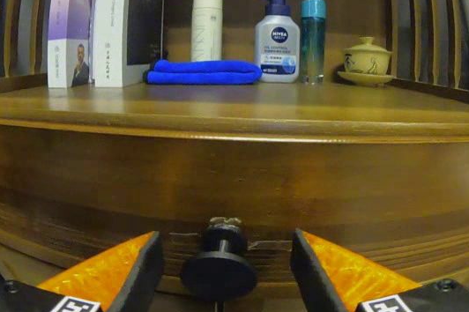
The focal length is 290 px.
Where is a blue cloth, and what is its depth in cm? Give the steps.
Position in the image: (207, 72)
Endpoints: (146, 72), (261, 72)
Size in the image = 261 - 146 = 115 px
Physical size: about 13.3 cm
Distance = focal length * physical size / size in the image = 290 * 13.3 / 115 = 33.5 cm
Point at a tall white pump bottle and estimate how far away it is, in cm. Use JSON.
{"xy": [207, 2], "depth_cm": 35.7}
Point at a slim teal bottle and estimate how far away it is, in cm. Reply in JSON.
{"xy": [313, 26], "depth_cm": 36.5}
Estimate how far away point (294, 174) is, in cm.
14.5
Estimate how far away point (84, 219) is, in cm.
16.2
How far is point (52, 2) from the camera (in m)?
0.259
